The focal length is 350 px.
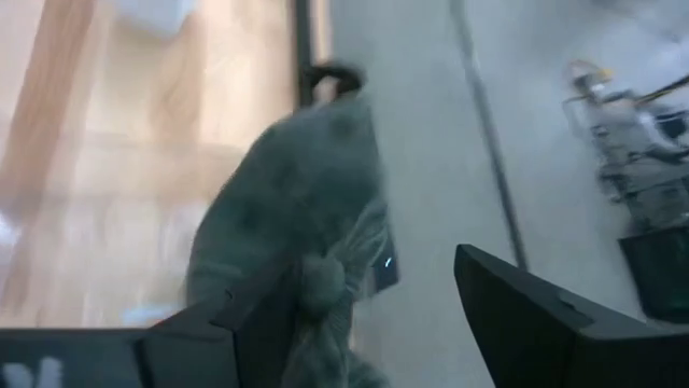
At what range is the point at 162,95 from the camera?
0.318 metres

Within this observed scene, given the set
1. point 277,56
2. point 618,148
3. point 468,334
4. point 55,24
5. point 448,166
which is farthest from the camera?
point 618,148

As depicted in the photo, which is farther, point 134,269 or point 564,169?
point 564,169

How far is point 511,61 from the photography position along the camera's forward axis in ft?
7.316

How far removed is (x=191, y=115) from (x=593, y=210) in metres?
2.394

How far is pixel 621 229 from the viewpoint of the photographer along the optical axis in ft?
6.993

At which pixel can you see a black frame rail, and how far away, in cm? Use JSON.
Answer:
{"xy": [305, 43], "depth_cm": 39.7}

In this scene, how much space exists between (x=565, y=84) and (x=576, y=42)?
1.907ft

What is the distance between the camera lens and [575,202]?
2.011m

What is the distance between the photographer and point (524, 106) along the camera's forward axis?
2.120m

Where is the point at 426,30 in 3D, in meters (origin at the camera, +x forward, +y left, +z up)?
(1.953, -0.458, 0.926)

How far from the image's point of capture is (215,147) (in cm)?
32.4

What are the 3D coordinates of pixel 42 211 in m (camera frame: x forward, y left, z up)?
(0.250, 0.220, -0.012)

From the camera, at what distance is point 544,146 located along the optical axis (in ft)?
6.776

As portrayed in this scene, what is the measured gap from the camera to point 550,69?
2410 millimetres

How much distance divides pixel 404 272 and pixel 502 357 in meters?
1.329

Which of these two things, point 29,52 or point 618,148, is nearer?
point 29,52

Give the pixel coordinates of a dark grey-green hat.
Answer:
(296, 233)

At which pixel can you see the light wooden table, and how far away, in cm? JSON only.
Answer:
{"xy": [129, 162], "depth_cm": 28.7}

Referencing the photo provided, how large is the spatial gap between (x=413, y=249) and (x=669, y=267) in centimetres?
156.8
